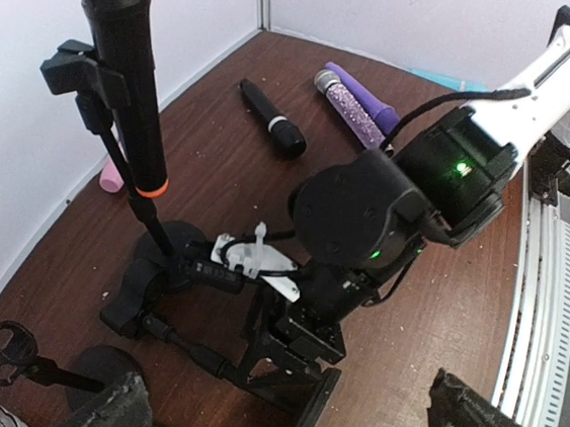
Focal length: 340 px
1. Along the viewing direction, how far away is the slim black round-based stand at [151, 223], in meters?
around 0.367 meters
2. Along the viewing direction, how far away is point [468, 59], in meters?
around 0.688 meters
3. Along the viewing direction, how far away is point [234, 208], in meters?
around 0.501 meters
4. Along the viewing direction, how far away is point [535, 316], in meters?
around 0.402 meters
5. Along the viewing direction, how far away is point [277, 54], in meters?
around 0.758 meters
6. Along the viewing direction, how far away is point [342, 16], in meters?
around 0.770 meters
